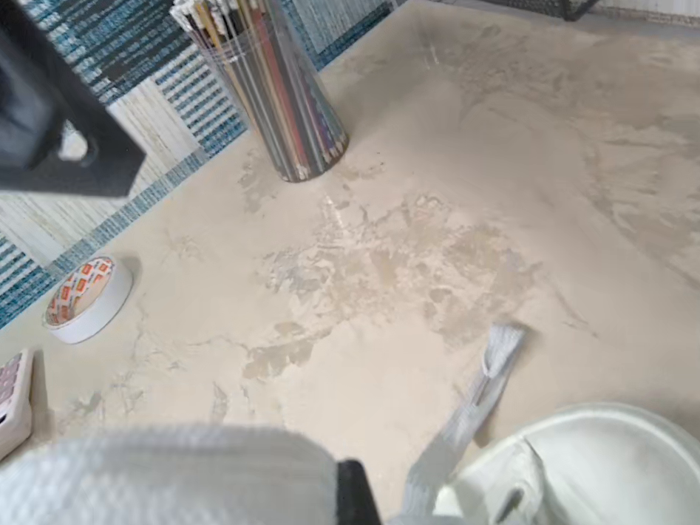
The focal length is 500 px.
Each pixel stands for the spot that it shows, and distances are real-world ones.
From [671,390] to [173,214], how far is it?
49.2cm

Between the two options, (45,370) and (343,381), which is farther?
(45,370)

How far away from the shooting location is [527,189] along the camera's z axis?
0.371 metres

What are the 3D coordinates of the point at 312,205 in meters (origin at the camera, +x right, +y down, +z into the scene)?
(-0.036, -0.052, 0.470)

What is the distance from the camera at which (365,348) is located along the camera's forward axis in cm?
34.9

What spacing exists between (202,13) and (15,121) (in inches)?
12.92

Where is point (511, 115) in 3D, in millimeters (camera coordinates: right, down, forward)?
(139, -119, 426)

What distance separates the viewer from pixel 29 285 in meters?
0.650

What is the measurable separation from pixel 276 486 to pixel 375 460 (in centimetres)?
23.2

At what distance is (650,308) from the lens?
284mm

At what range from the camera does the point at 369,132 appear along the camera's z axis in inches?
19.79

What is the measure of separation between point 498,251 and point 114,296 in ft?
1.217

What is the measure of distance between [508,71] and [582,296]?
25.0 centimetres

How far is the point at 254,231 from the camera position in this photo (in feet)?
1.585

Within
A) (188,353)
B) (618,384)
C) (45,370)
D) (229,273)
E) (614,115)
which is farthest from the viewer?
(45,370)

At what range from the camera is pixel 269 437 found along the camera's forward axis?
0.288ft

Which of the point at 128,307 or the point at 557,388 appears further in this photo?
the point at 128,307

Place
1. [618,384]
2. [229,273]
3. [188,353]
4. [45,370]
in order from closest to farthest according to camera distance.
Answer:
[618,384] < [188,353] < [229,273] < [45,370]

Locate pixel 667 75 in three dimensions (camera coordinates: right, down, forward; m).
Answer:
(0.243, -0.135, 0.379)

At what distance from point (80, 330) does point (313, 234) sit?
0.818ft

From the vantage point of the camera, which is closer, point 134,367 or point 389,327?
point 389,327

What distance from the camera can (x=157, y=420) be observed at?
391 mm

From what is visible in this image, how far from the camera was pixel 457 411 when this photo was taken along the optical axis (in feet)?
0.971
